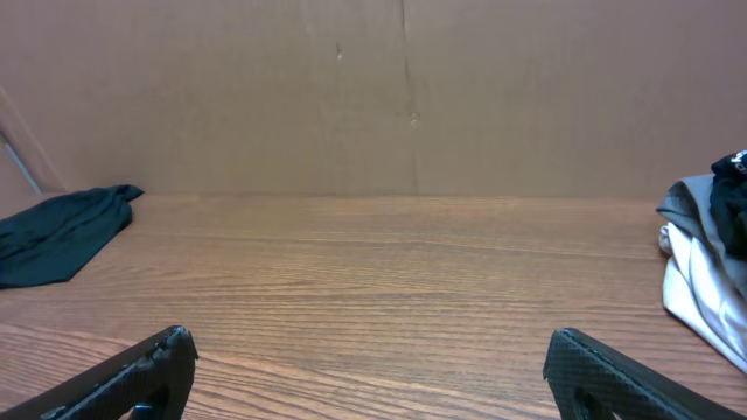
The fabric at column 704, row 301 lies ahead of the gripper tips, along the gripper axis, by 0.187 m.
The black garment at column 730, row 168 lies ahead of the gripper tips, along the gripper axis, by 0.257 m.
Relative to the jaws, the side-to-side position of the black garment at column 730, row 168 is 0.326 m right.
Relative to my fingers, the fabric at column 704, row 301 is on my right.
